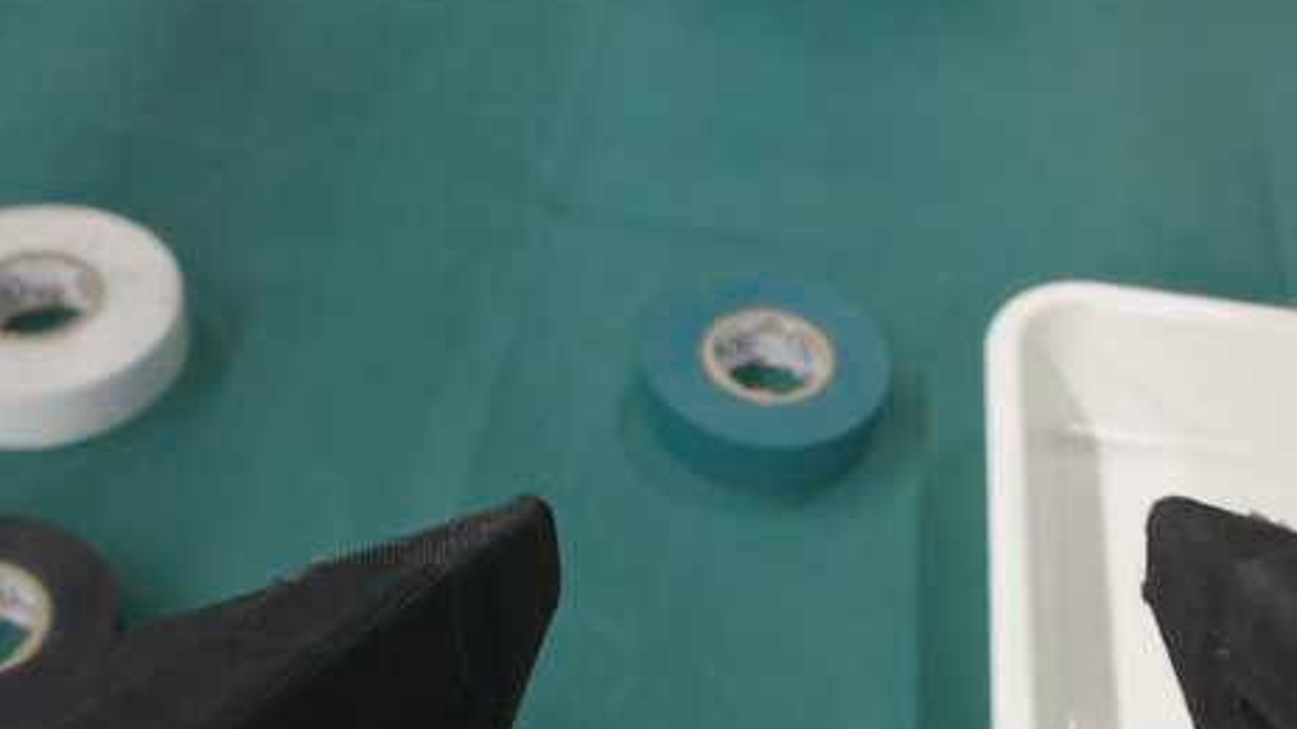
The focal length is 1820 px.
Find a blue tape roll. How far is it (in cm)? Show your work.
Position in the image: (766, 368)
Endpoints: (645, 384), (889, 384)
Size in pixels = 889 - 645 = 244 px
Actual size ≈ 6.9 cm
Distance from the camera = focal length * actual size / size in pixels = 1820 * 6.9 / 244 = 51.5 cm
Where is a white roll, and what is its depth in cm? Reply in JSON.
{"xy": [93, 332], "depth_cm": 47.6}
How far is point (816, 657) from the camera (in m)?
0.464
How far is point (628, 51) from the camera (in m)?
0.623
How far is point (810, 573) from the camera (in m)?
0.482
